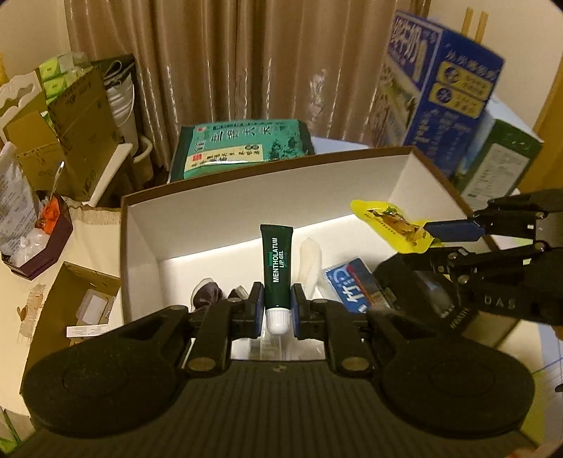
the lip gel tube @ (277,268) observed depth (centimeters)	14
straight-line distance the white cloth-like roll @ (310,262) to the container @ (141,226) (centimeters)	19
farther target (the spot at (303,215), the spot at (208,343))	spot at (303,215)
the spot at (400,159) behind the container @ (141,226) (depth) (centimeters)	6
real distance the spot at (155,92) to the small blue packet @ (352,285) (centimeters)	130
